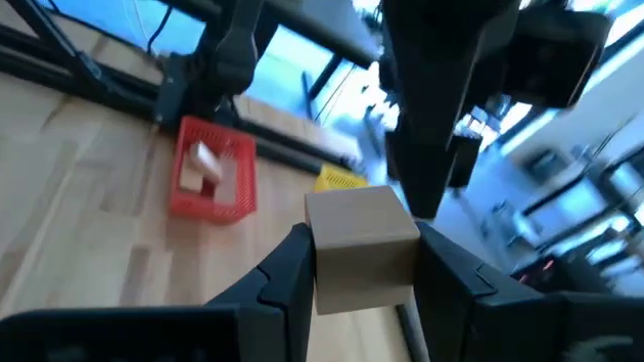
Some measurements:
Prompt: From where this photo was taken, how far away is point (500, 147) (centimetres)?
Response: 482.6 centimetres.

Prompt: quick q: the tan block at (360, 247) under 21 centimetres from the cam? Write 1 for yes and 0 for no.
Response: 1

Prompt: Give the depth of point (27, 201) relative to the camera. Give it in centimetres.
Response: 35.9 centimetres.

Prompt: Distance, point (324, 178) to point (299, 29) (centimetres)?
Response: 46.9 centimetres.

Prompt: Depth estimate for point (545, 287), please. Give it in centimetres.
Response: 244.9 centimetres.

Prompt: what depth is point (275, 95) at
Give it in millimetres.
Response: 2365 millimetres.

